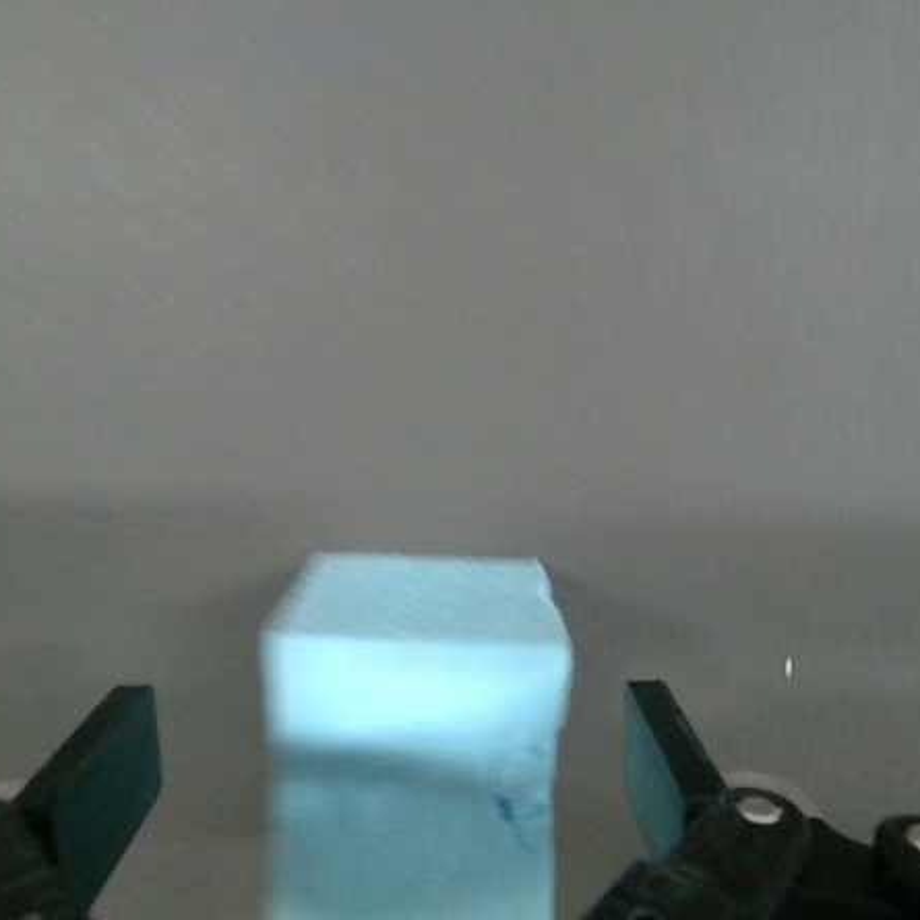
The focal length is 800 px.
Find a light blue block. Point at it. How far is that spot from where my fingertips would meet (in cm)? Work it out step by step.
Where the fingertips would meet: at (394, 735), depth ≈ 16.4 cm
Light blue block: at (418, 672), depth ≈ 14.7 cm
Forward = object depth - fingertip depth = 14.7 - 16.4 = -1.7 cm
Right of the fingertips ≈ 0.6 cm
Down from the fingertips ≈ -1.8 cm
Straight-line distance = sqrt(forward^2 + right^2 + down^2) = sqrt((-1.7)^2 + 0.6^2 + (-1.8)^2) = 2.5 cm
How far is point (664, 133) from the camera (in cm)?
19.5
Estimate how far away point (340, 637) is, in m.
0.150
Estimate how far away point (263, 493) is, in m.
0.207
